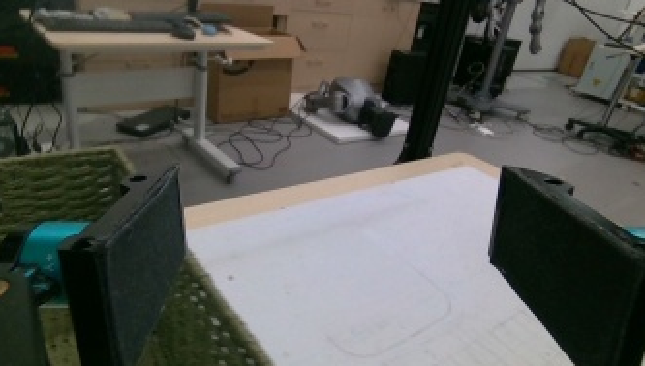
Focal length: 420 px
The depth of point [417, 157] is 165.0 cm.
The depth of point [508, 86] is 456.4 cm.
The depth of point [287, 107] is 276.6 cm.
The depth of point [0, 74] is 218.4 cm.
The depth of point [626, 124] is 356.7 cm.
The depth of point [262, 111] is 266.1 cm.
